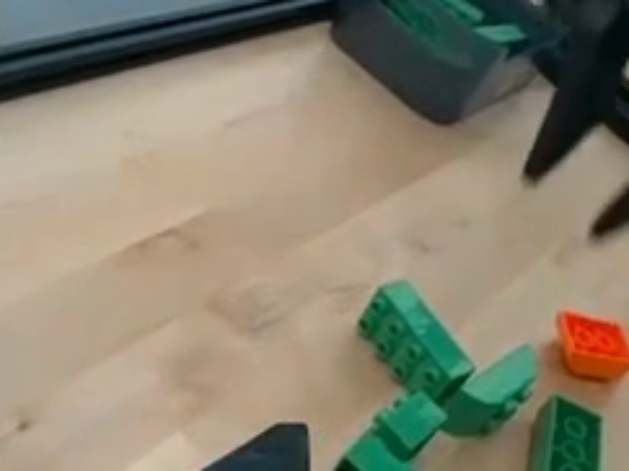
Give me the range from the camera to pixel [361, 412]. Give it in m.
0.416m
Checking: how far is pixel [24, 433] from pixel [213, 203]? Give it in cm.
18.0cm
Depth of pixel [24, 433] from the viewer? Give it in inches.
13.7in
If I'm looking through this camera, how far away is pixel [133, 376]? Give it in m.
0.385m
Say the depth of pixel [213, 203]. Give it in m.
0.486m
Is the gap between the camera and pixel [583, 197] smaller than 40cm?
No
